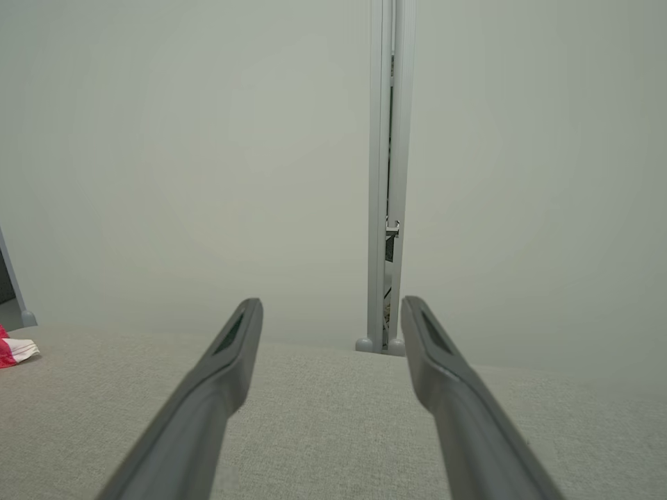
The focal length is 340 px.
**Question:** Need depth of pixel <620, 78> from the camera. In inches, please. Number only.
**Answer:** 21.6

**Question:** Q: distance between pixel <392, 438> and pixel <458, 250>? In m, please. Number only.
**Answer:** 0.447

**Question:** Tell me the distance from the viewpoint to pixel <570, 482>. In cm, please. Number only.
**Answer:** 25.1

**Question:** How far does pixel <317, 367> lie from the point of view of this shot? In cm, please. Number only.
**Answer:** 41.6

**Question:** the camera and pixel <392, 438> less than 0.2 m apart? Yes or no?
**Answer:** no

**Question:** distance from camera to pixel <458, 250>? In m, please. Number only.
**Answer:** 0.666

